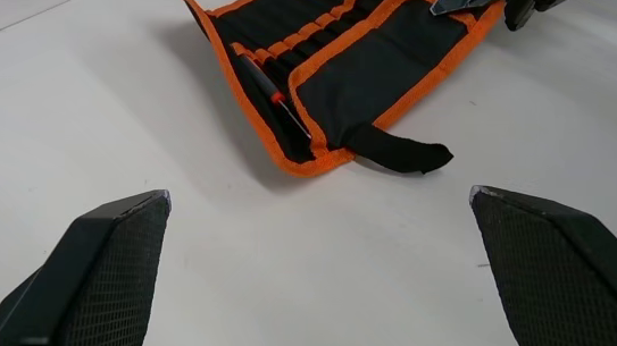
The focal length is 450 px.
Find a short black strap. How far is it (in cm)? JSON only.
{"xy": [400, 154], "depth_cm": 24.7}
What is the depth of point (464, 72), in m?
0.298
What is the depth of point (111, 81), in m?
0.284
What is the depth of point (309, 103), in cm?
25.9
